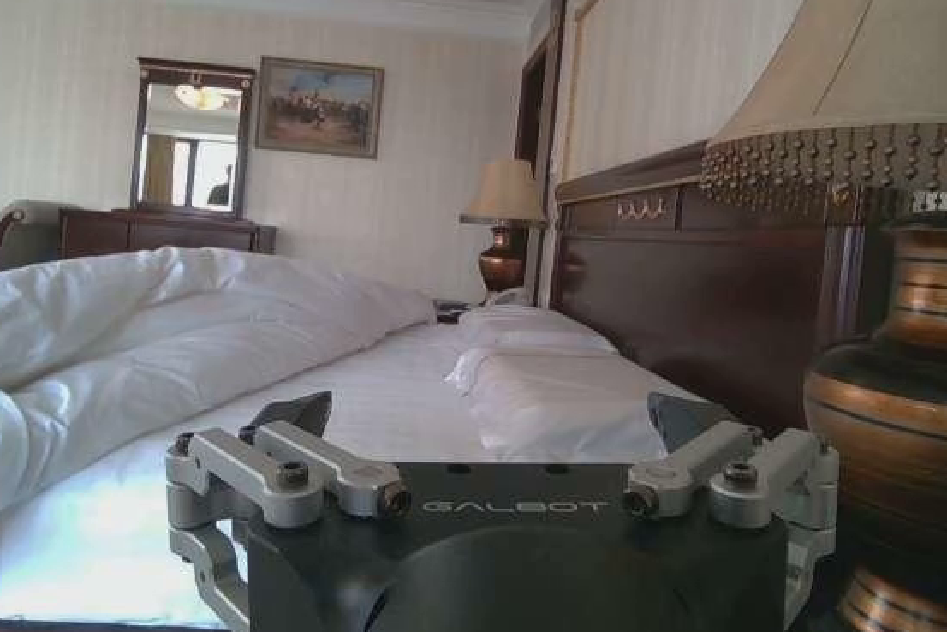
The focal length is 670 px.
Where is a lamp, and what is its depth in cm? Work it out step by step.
Pixel: (507, 199)
Edges: (486, 165), (523, 277)
Size in pixels = sqrt((523 - 486)^2 + (277 - 165)^2) = 118 px
Physical size ≈ 56.4 cm
Depth = focal length * physical size / size in pixels = 670 * 56.4 / 118 = 320.2 cm
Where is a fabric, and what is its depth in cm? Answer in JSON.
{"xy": [53, 362], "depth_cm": 102.9}
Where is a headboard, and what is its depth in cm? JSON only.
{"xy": [716, 297], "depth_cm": 135.6}
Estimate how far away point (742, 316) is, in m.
1.248
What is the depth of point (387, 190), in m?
4.419
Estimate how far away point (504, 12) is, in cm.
444.4
